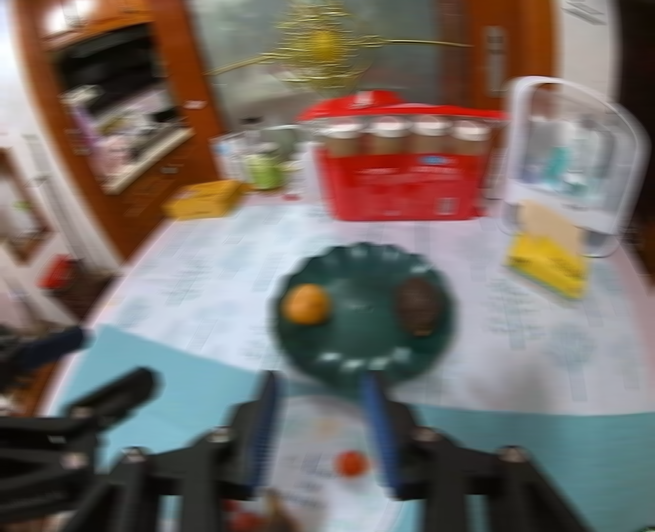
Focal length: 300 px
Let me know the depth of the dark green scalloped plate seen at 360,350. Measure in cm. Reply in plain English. The z-distance from the camera to the dark green scalloped plate seen at 360,350 is 35.5 cm.
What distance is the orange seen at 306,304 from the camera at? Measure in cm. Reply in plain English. The camera sees the orange seen at 306,304 at a depth of 36.7 cm.
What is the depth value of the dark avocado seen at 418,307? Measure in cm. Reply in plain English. In this image, the depth of the dark avocado seen at 418,307 is roughly 33.3 cm.
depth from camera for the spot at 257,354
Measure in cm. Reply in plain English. Along the camera's viewing axis, the spot at 257,354 is 37.8 cm out.
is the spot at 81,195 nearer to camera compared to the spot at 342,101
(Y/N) N
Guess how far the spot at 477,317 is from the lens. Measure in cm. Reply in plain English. The distance between the lens and the spot at 477,317 is 36.7 cm.
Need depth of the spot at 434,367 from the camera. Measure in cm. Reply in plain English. The spot at 434,367 is at a depth of 32.7 cm.
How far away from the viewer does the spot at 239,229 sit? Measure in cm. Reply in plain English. Along the camera's viewing axis, the spot at 239,229 is 61.1 cm out.
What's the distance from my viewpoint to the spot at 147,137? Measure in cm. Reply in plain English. From the lens, the spot at 147,137 is about 135.5 cm away.
